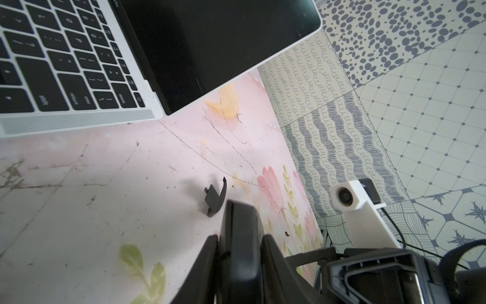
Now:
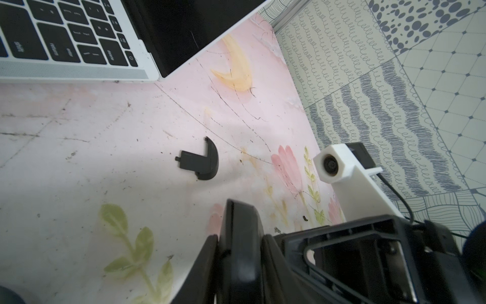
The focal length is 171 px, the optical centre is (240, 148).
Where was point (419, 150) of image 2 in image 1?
[374, 168]
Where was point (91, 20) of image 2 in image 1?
[103, 65]
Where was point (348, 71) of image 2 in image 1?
[317, 98]
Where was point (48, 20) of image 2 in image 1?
[66, 70]
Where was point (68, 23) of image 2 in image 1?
[84, 71]
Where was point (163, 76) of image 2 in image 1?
[167, 114]
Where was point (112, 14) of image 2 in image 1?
[120, 57]
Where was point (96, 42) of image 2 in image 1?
[108, 87]
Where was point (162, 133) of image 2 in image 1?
[167, 168]
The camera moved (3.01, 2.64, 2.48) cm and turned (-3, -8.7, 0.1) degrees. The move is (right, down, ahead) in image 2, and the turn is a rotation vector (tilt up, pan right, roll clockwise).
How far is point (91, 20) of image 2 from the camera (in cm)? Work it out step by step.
Match in image 1: (103, 65)
Lens distortion: small, but non-square pixels can throw off triangulation
Depth ≈ 16.0 cm
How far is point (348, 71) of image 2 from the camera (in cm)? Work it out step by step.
Match in image 1: (317, 98)
Lens distortion: small, but non-square pixels can throw off triangulation
Depth ≈ 56.0 cm
